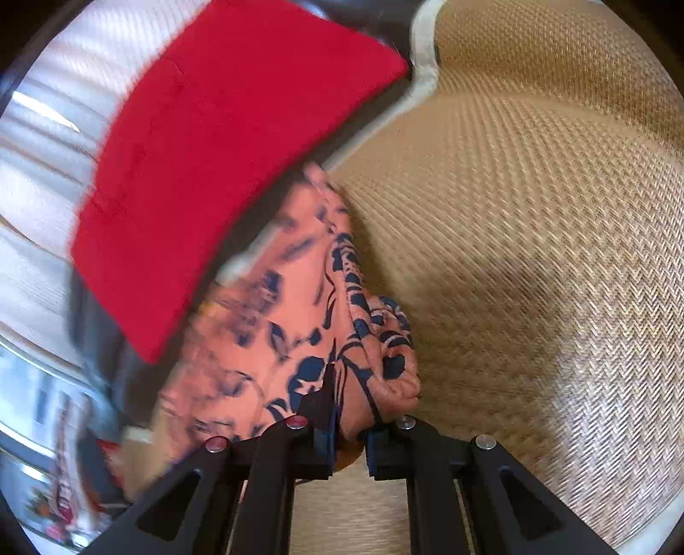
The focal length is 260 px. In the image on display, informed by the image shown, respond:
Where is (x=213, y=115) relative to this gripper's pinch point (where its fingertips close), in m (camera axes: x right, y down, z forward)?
(-0.229, -0.343, 0.198)

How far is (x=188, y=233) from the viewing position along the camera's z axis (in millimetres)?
410

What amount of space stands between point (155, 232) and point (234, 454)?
1.655ft

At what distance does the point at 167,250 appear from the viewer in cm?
41.7

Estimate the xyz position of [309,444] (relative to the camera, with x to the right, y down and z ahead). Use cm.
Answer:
(-1.2, 4.8, 7.3)

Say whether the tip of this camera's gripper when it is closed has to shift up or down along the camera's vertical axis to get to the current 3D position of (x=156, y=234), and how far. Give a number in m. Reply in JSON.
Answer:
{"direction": "up", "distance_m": 0.153}

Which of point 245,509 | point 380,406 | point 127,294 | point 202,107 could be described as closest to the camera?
point 245,509

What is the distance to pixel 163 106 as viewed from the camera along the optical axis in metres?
0.307

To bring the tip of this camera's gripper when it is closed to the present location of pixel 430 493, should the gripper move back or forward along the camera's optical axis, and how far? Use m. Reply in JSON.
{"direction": "back", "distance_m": 0.083}

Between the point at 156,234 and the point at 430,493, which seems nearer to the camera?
the point at 430,493

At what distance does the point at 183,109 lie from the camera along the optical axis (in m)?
0.315

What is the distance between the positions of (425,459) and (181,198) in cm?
50.1

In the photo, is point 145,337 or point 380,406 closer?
point 380,406

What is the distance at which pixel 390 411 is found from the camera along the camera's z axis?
81 millimetres

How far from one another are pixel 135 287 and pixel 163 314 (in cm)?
9.2

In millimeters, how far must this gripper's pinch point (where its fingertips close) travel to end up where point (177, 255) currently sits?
455

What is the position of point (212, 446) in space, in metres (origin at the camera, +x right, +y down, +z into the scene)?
(-0.042, 0.047, 0.063)

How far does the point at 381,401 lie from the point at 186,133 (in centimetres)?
50.3

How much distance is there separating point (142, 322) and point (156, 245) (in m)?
0.205

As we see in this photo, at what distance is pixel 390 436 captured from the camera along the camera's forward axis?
3.08 inches

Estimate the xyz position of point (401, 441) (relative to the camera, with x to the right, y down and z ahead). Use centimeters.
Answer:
(1.8, 4.8, 7.4)

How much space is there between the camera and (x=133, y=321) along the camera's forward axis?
47.7 centimetres

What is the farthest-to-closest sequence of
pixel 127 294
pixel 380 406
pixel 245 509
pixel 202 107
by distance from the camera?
pixel 127 294
pixel 202 107
pixel 380 406
pixel 245 509

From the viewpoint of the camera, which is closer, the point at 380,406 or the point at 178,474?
the point at 178,474

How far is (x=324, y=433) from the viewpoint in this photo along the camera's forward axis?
75 millimetres

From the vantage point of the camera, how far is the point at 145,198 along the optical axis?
37.2 centimetres

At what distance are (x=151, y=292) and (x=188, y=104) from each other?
1.276 ft
